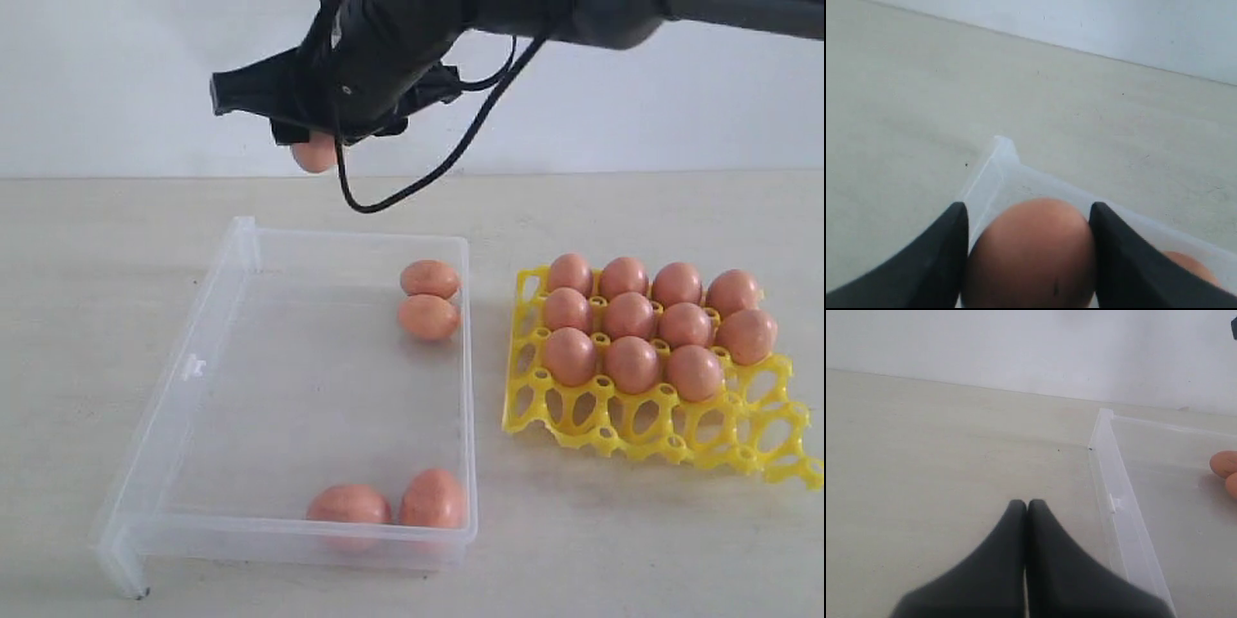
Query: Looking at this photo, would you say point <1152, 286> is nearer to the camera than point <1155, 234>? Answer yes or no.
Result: Yes
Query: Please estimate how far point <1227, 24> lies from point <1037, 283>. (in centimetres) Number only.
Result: 35.0
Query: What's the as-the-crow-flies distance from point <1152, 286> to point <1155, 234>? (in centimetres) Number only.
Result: 27.5
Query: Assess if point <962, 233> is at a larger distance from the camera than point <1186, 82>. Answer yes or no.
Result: No
